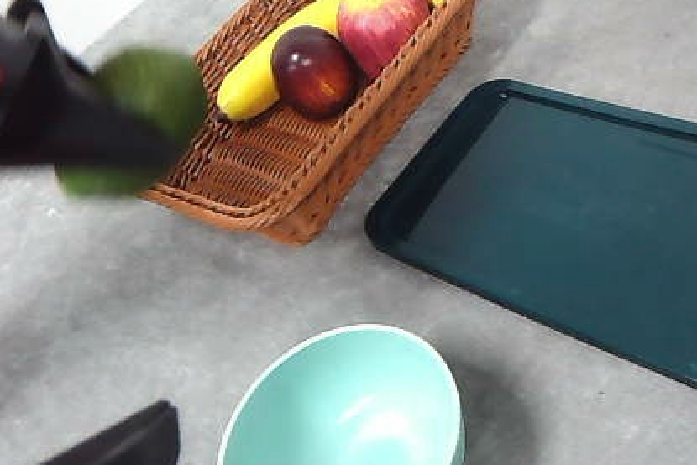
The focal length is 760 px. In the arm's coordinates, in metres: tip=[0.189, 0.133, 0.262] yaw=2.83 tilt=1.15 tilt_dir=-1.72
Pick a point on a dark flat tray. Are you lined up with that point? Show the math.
Dark flat tray: at (618, 229)
Where the gripper would land if lowered straight down: below the image
Gap right in the image ≈ 0.021 m
Gap up in the image ≈ 0.245 m
Image right, in the arm's axes = (cos(yaw), sin(yaw)) = (cos(2.83), sin(2.83)) = (-0.952, 0.307)
Image up, in the arm's axes = (-sin(yaw), cos(yaw)) = (-0.307, -0.952)
Move = gap right × image right + gap up × image up = 0.021 × (-0.952, 0.307) + 0.245 × (-0.307, -0.952) = (-0.095, -0.227) m
Goal = tip + move = (0.189, 0.133) + (-0.095, -0.227) = (0.094, -0.094) m
Length of the move = √((-0.095)² + (-0.227)²) = 0.246 m
Lined up (within 0.02 m)? 0.246 ≥ 0.02, so no
